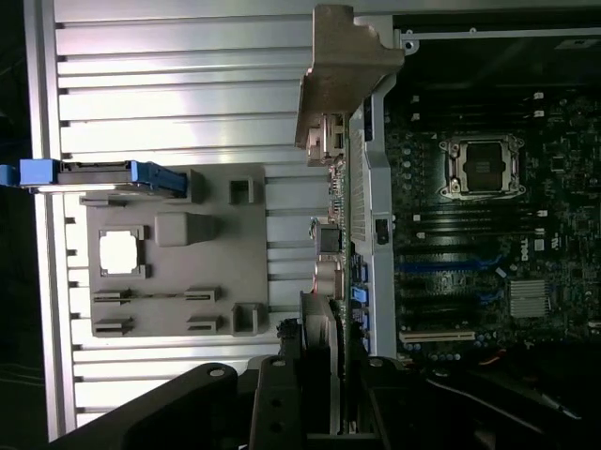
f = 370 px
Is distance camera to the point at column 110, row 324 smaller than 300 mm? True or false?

False

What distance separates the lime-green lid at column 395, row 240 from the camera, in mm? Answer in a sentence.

I can't answer that: there isn't a lime-green lid in the photo.

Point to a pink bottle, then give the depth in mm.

I can't see the pink bottle here.

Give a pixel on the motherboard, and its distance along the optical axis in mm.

column 488, row 234, 435 mm

